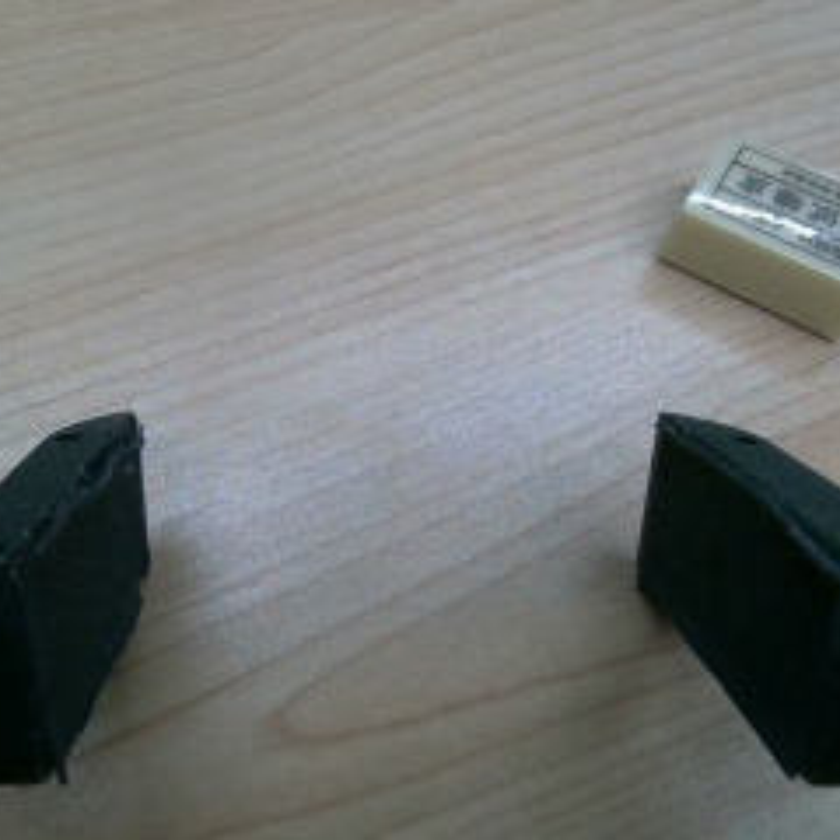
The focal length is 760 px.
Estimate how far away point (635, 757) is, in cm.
9.4
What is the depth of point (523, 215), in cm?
13.8
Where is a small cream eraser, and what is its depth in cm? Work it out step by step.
Pixel: (789, 236)
Opposite edges: (759, 301), (820, 171)
Span in the image = sqrt((820 - 759)**2 + (301 - 171)**2) = 144 px
Real span ~ 2.4 cm
Distance from the camera = focal length * real span / span in the image = 760 * 2.4 / 144 = 12.7 cm
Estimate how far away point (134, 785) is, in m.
0.093
